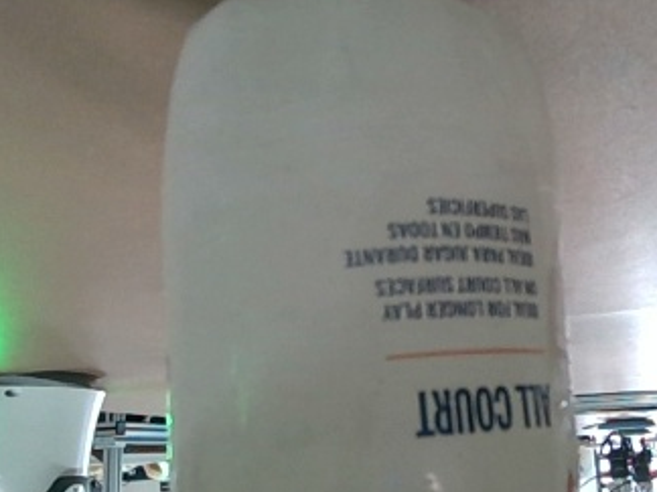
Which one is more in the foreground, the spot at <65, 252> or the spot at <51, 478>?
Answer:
The spot at <65, 252>.
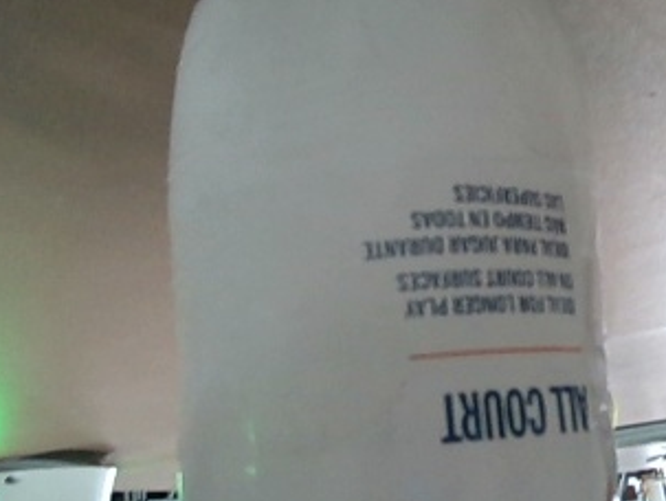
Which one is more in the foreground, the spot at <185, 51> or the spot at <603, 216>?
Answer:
The spot at <185, 51>.
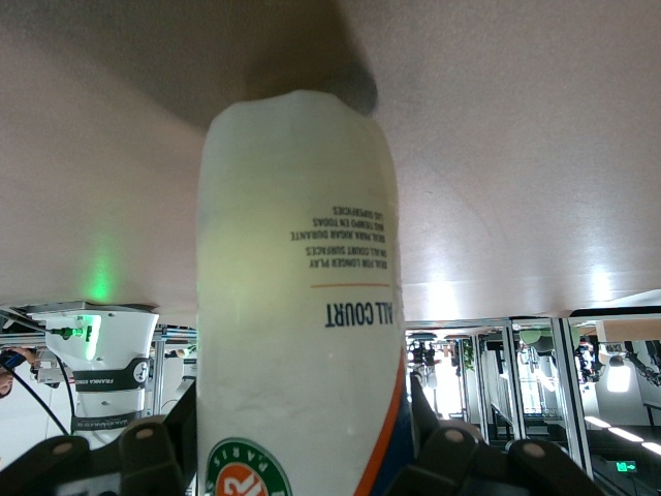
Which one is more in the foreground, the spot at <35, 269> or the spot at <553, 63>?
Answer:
The spot at <553, 63>.
